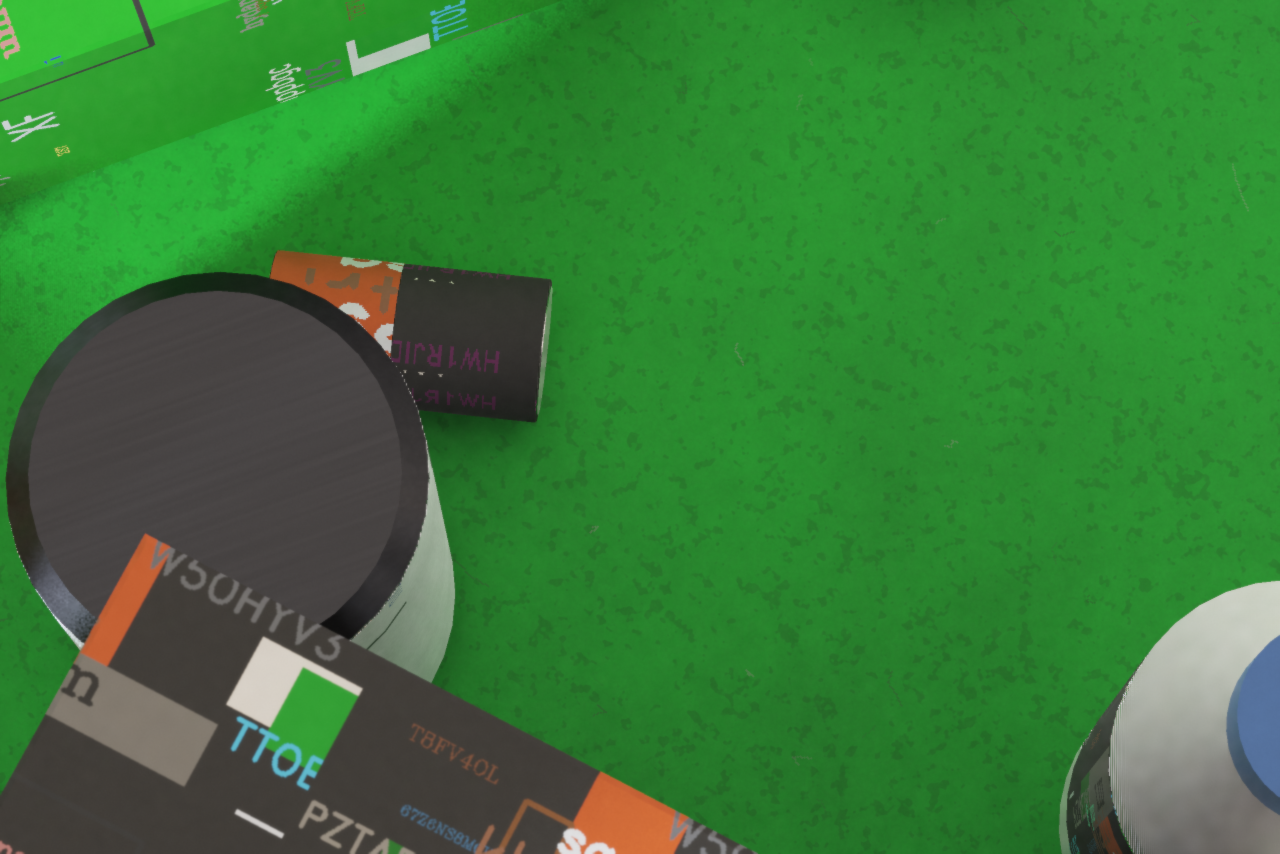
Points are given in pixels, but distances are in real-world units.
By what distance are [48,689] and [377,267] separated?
97 millimetres

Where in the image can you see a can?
(235, 462)

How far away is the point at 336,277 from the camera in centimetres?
82.9

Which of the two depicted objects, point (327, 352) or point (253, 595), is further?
point (327, 352)

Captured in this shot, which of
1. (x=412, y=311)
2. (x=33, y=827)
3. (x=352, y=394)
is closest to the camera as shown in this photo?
(x=33, y=827)

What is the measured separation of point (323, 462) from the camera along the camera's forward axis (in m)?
0.722

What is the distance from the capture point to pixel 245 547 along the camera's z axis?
720 millimetres

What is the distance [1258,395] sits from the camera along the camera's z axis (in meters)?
0.850

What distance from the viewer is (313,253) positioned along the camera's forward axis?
854 mm

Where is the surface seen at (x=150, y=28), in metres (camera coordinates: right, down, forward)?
(-0.083, -0.068, 0.788)

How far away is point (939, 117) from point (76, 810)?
0.380 meters

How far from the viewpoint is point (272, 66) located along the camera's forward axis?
835 millimetres

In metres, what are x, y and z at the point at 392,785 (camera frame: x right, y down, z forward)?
(-0.027, 0.039, 0.512)

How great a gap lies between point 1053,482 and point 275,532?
182 millimetres

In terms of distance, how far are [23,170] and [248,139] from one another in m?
0.044

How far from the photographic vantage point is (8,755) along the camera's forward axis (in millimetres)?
836

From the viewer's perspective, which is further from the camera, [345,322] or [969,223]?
[969,223]

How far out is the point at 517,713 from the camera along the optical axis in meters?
0.838
